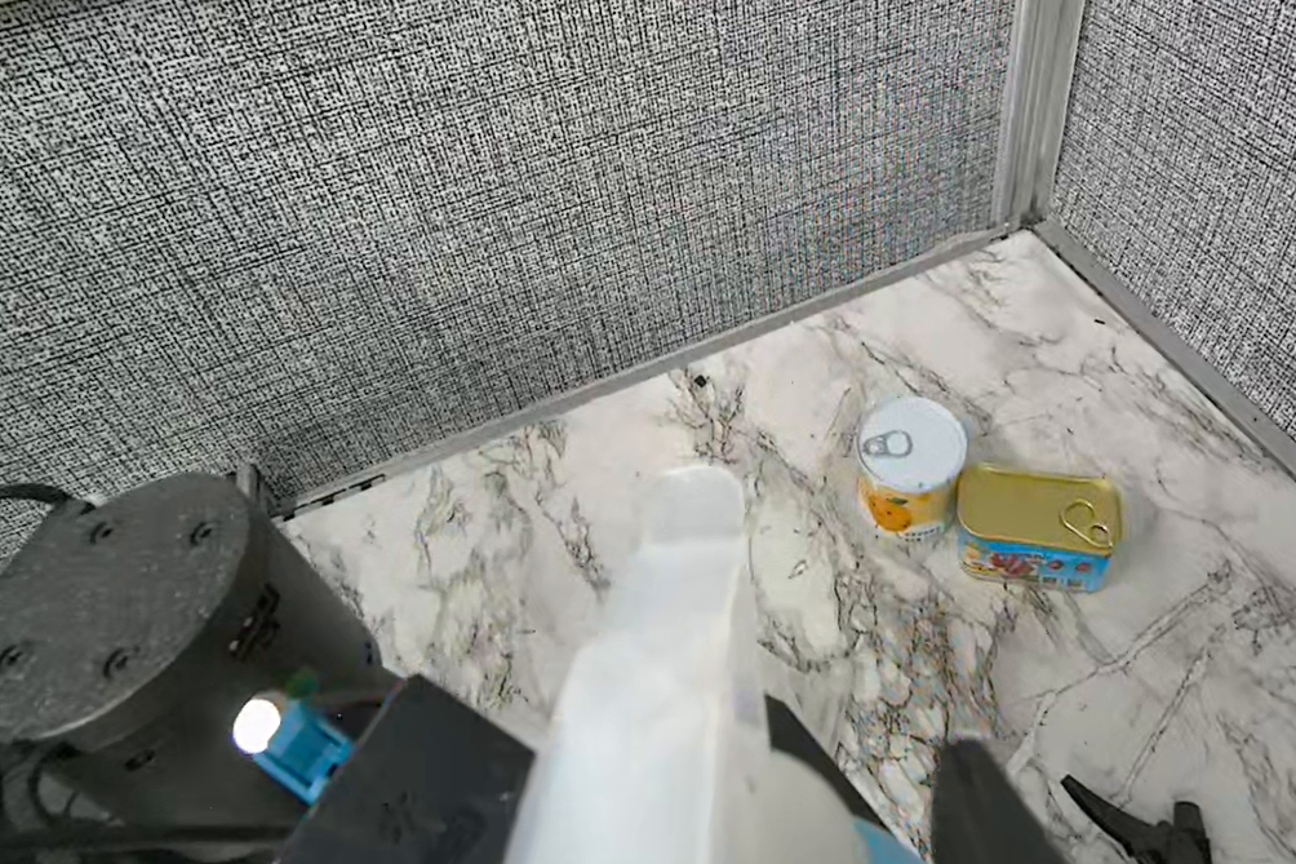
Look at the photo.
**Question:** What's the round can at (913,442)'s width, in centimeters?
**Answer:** roughly 6.9 centimeters

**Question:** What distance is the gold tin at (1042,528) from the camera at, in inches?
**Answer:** roughly 21.8 inches

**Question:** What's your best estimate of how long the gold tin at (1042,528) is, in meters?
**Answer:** roughly 0.102 meters

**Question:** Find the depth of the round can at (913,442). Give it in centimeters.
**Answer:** roughly 59.4 centimeters

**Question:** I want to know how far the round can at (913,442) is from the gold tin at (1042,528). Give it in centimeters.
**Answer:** roughly 9.7 centimeters

